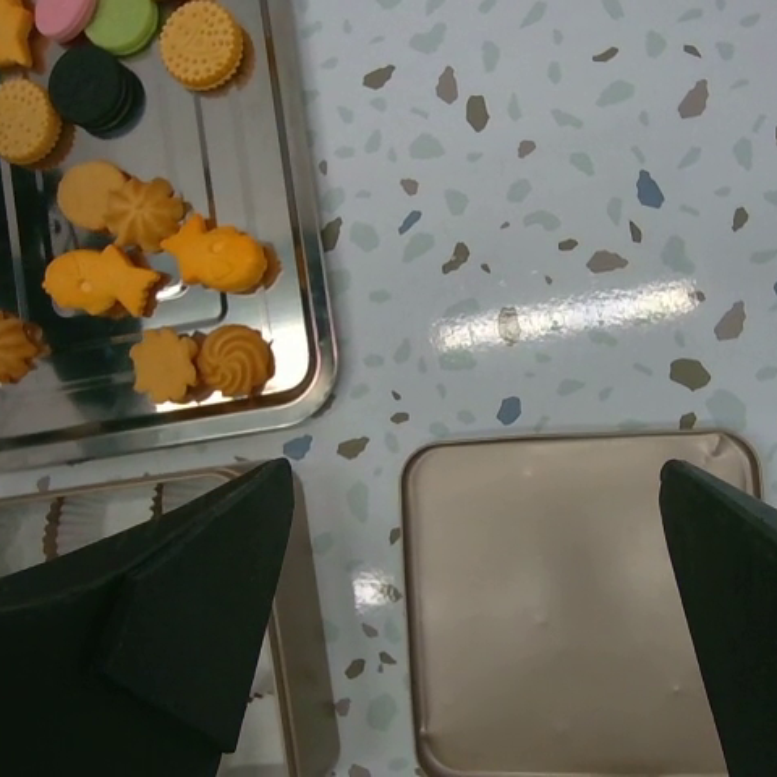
does the gripper need to shift right to line up with the fish-shaped orange cookie seen at (91, 282)
Yes or no? -> no
After a 330 mm push forward along its pointing axis, is the end effector still shy of the fish-shaped orange cookie seen at (91, 282)? Yes or no? -> no
Could you estimate how far the swirl seen at (235, 360) is from the camera? -> 349 mm
Horizontal alignment with the swirl seen at (235, 360) requires moving which way, left or right? -> left
